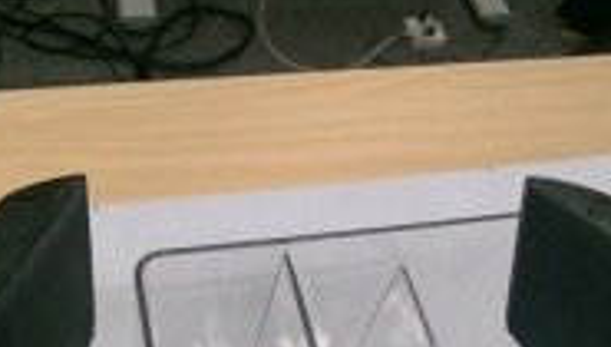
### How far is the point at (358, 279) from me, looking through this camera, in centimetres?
Roughly 22.9 cm.

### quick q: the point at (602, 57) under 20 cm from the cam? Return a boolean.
False

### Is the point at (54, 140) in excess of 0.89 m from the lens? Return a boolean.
False

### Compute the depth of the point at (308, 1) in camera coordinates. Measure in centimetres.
Roughly 154.8 cm.

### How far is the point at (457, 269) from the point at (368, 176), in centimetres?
Roughly 15.7 cm.

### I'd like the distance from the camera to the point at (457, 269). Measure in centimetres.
Roughly 23.8 cm.

